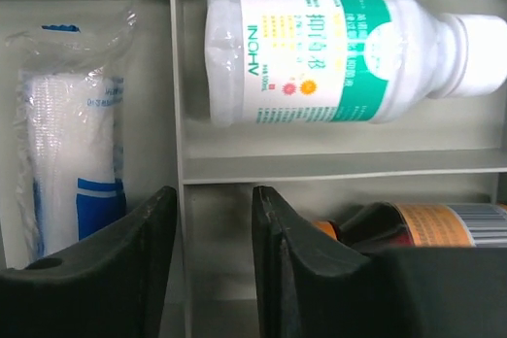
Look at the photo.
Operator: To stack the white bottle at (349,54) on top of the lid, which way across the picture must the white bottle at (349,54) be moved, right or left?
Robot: Right.
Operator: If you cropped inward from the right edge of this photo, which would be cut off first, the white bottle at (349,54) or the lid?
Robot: The lid.
